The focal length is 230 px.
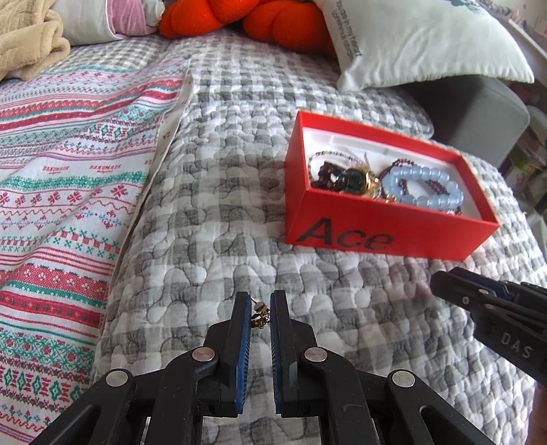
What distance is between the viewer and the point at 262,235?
201 millimetres

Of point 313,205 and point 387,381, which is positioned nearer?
point 387,381

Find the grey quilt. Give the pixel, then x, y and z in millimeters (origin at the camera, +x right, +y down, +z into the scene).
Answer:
[206,233], at (-48, 8, 195)

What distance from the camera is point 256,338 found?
153 mm

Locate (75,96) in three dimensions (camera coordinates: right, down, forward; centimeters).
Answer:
(-33.0, -21.2, 34.7)

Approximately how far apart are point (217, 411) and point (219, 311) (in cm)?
9.8

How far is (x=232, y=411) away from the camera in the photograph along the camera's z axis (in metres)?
0.064

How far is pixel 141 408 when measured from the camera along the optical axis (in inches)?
2.39

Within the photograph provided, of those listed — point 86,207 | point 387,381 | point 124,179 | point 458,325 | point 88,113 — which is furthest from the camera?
point 88,113

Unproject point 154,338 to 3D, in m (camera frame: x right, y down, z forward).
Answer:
(-0.071, 0.069, 0.146)

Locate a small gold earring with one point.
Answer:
(260, 316)

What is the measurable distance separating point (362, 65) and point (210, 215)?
0.365 meters

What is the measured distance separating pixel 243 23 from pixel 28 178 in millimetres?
586

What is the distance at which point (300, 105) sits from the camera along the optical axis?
0.381 meters

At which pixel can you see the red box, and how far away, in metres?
(377, 230), 0.187 metres

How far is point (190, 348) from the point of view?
14.4 centimetres

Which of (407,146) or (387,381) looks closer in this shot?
(387,381)

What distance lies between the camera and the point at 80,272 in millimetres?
200

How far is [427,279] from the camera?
20.5 cm

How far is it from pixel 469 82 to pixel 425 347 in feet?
1.419
